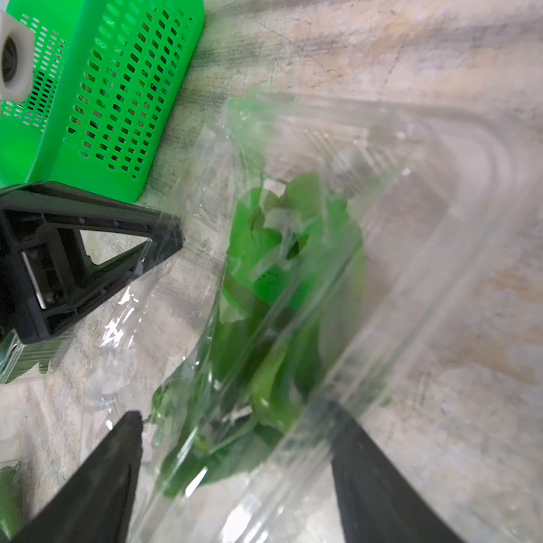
Is 0.3 meters more than the distance from the fingertips to the green basket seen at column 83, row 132?
Yes.
